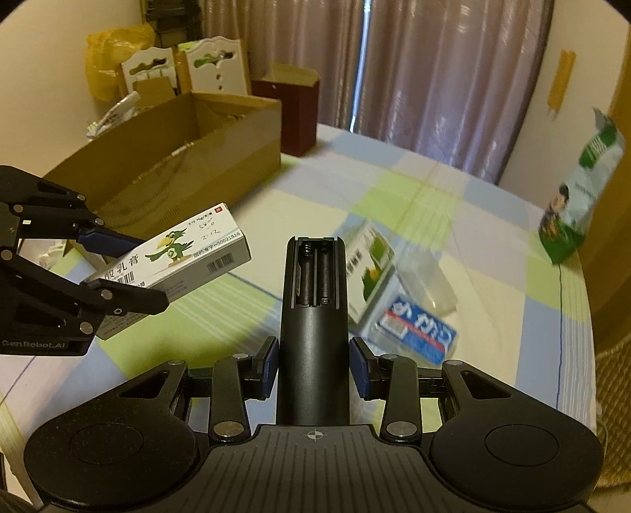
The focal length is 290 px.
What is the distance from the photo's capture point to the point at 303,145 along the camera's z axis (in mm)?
512

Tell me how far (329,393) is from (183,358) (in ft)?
0.652

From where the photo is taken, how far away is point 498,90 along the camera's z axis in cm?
91.9

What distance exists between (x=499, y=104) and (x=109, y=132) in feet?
4.600

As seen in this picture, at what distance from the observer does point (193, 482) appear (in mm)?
39

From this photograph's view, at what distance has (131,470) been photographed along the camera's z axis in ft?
0.120

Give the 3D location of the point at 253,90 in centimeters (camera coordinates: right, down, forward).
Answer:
(-10.8, -32.6, 44.6)

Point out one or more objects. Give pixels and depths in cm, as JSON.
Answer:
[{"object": "remote", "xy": [315, 316], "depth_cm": 14.7}]

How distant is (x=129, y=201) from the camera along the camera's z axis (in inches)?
9.68

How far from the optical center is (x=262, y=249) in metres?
0.370

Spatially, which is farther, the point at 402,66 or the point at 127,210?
the point at 402,66

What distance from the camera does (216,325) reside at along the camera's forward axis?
0.296m

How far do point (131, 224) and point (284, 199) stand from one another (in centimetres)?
23.6

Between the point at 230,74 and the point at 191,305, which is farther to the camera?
the point at 230,74

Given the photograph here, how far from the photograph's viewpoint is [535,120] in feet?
2.511

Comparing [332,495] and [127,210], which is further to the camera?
[127,210]

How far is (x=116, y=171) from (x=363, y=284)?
17.09 inches

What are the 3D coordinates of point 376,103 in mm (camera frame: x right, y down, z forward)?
(309, -853, 1286)
